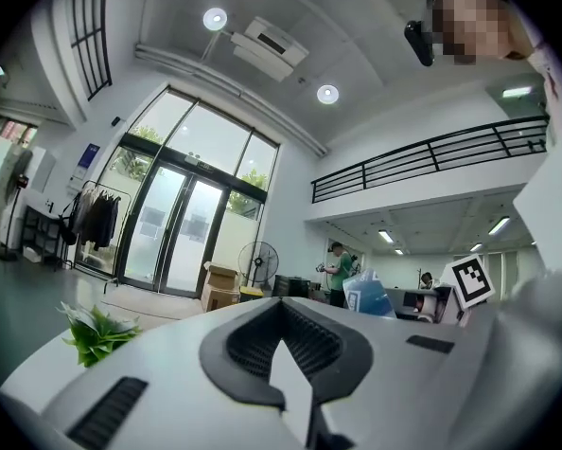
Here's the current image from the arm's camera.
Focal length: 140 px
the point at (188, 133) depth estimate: 2.50 m.
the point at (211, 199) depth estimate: 2.72 m.
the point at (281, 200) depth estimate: 3.43 m.
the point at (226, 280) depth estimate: 2.26 m.
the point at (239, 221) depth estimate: 3.05 m.
